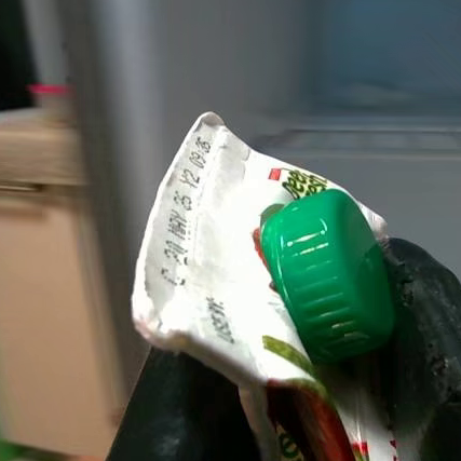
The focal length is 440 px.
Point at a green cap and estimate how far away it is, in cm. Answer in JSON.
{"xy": [321, 248], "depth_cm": 6.8}
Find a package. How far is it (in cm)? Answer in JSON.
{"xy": [205, 261], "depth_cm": 6.5}
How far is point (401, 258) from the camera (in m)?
0.07
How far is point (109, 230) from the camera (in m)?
0.17
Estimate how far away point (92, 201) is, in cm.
17.1
